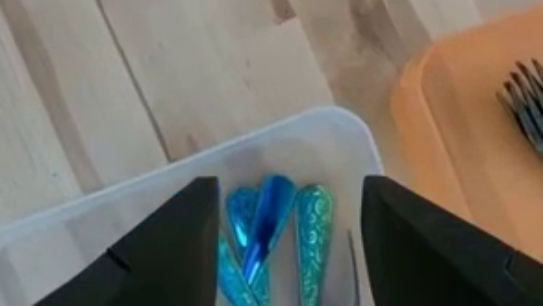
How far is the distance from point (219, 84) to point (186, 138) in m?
0.03

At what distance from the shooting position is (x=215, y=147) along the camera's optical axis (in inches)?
11.61

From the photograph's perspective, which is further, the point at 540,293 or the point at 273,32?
the point at 273,32

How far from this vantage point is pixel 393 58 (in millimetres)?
305

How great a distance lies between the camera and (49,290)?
0.947 ft

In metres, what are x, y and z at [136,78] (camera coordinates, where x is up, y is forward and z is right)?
(0.036, 0.291, -0.066)

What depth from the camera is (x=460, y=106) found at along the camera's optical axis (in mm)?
308

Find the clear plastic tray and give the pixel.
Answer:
[93, 230]

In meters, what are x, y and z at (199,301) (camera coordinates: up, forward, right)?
(-0.020, 0.082, -0.010)

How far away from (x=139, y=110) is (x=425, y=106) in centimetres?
13.9

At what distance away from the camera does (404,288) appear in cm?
9.0

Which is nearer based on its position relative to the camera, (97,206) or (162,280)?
(162,280)

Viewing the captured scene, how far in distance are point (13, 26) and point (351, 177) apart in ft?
0.59

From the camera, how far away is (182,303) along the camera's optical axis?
0.228ft

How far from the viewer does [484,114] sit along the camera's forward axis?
30.9 cm

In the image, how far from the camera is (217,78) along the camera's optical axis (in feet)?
0.97

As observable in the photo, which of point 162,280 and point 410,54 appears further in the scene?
point 410,54

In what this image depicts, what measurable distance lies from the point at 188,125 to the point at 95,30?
65 mm
